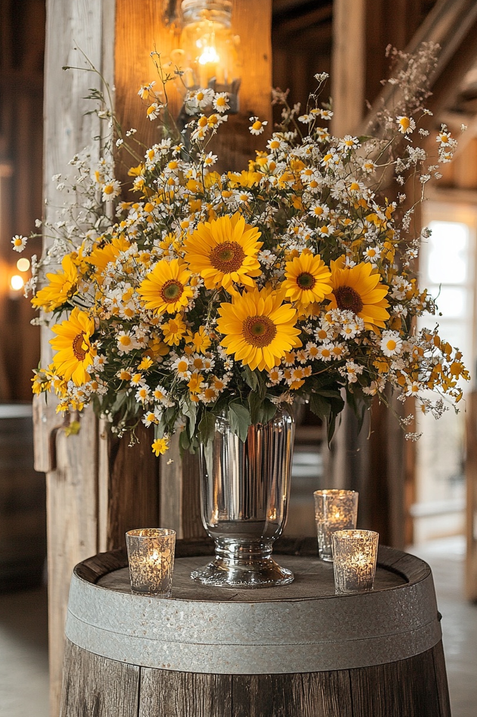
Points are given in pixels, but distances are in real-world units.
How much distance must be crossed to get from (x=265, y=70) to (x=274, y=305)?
0.98 meters

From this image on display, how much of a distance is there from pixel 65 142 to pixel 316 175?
2.76ft

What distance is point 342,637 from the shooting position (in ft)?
4.05

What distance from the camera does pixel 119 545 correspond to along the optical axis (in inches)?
77.0

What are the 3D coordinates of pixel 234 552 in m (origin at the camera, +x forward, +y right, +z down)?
(1.51, -0.01, 0.33)

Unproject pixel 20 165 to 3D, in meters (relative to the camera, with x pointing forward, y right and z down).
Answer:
(6.84, -1.67, -1.48)

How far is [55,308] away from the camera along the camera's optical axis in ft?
4.85

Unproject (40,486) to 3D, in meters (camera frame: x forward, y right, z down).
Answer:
(4.41, -0.98, 0.63)

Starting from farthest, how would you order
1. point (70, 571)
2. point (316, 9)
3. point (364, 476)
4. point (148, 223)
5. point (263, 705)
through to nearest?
point (316, 9), point (364, 476), point (70, 571), point (148, 223), point (263, 705)

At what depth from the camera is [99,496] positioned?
6.43ft

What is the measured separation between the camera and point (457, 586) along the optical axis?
4.90 meters

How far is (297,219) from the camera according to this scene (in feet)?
4.50

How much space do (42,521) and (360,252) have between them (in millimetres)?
3389

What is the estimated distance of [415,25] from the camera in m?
3.47

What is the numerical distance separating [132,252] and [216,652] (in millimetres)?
598

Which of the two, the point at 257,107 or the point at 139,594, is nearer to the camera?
the point at 139,594

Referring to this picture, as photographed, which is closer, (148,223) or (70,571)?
(148,223)

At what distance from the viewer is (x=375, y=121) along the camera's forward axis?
2.60m

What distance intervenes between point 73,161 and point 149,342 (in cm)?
41

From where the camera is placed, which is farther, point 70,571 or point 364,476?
point 364,476

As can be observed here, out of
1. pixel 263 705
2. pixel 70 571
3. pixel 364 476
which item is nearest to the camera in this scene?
pixel 263 705

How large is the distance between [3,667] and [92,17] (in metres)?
2.59

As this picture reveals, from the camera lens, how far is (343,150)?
142 cm
